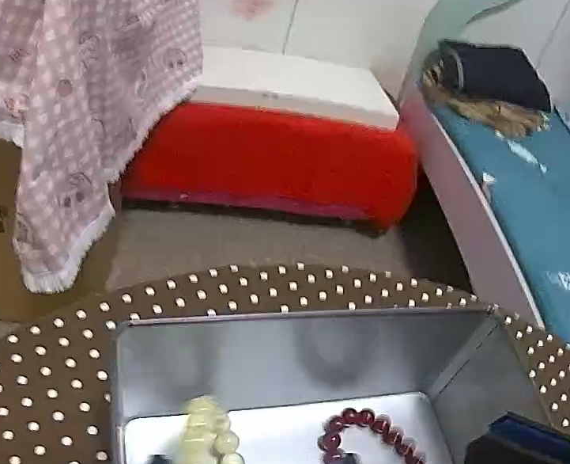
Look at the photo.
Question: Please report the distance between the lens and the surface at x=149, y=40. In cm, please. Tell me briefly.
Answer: Depth: 93.7 cm.

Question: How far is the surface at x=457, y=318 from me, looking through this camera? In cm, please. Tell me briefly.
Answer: Approximately 17.8 cm.

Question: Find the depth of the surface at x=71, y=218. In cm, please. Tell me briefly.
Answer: It's about 67.5 cm away.

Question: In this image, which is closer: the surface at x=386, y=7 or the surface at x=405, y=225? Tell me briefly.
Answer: Looks like the surface at x=386, y=7.

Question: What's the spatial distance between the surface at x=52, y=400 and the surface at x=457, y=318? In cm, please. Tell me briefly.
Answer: 17.0 cm or so.

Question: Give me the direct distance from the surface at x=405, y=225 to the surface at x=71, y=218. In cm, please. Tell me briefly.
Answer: They're about 111.6 cm apart.

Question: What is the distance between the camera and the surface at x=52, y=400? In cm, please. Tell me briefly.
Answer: About 18.3 cm.

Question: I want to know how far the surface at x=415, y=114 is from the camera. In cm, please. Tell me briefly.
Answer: About 138.4 cm.

